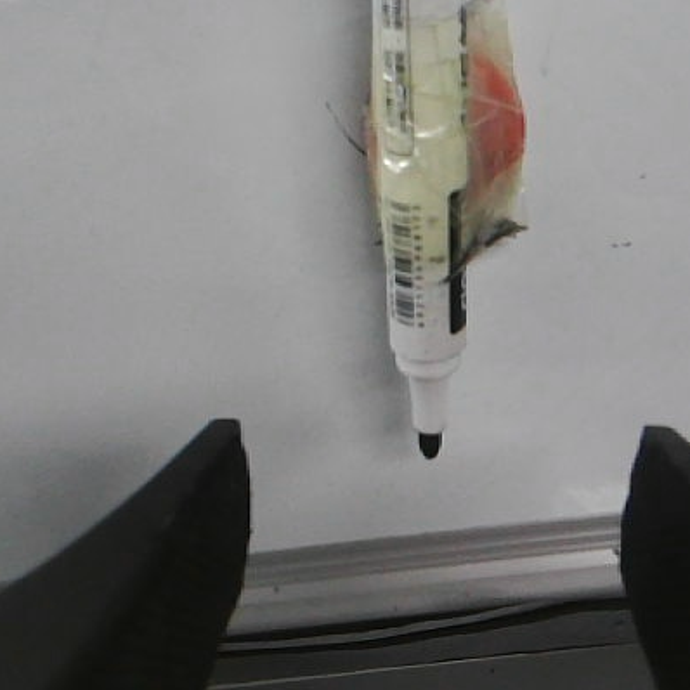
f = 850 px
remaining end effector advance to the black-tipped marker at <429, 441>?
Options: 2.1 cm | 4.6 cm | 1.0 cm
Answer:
4.6 cm
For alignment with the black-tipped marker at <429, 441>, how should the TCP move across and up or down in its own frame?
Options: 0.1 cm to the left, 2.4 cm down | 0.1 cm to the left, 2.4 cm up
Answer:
0.1 cm to the left, 2.4 cm down
